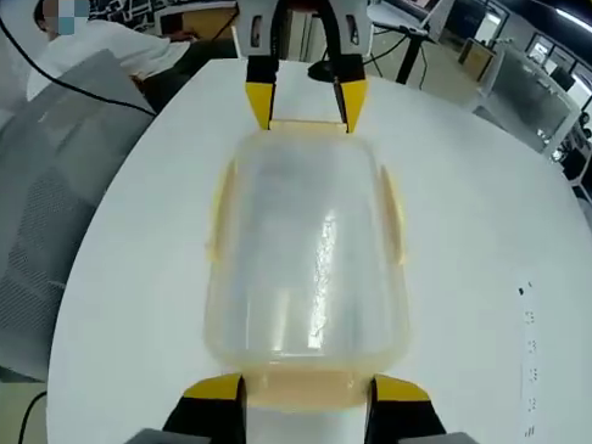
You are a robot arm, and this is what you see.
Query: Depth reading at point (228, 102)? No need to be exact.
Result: Approximately 391mm.
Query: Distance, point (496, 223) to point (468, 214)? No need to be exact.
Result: Approximately 62mm.
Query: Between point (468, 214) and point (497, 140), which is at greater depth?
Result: Point (497, 140).
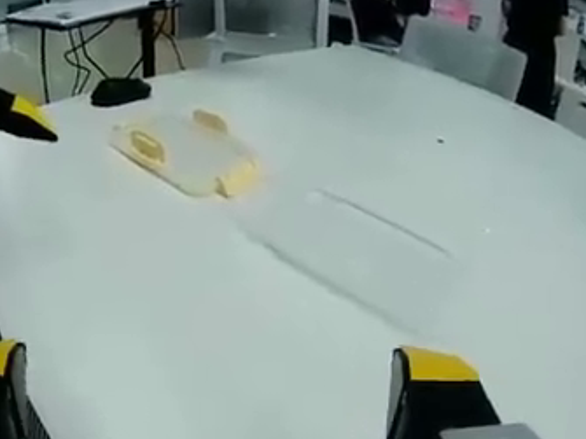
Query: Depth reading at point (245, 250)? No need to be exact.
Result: Approximately 293mm.
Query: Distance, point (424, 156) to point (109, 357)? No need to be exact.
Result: Approximately 433mm.
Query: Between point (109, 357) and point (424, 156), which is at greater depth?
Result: Point (424, 156).
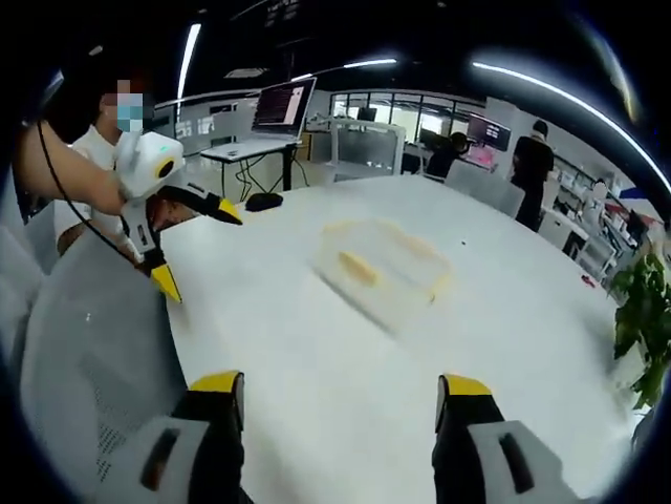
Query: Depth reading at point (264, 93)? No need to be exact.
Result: Approximately 674mm.
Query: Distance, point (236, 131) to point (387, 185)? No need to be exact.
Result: Approximately 4732mm.
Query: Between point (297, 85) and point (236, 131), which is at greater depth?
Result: Point (236, 131).
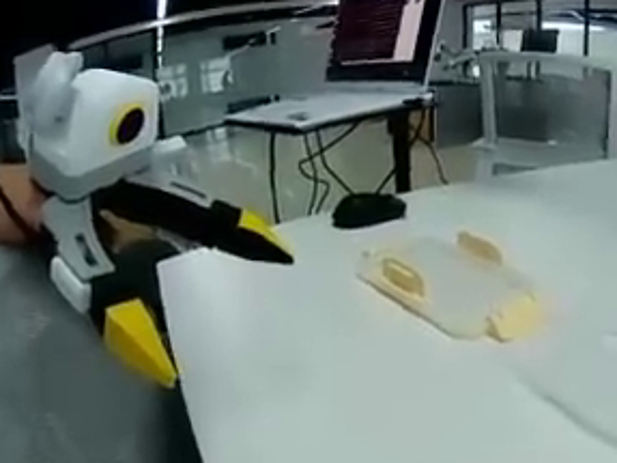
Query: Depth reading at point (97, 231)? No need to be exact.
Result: Approximately 256mm.
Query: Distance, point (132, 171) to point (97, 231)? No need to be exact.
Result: Approximately 45mm.
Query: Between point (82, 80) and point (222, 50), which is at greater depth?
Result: Point (222, 50).
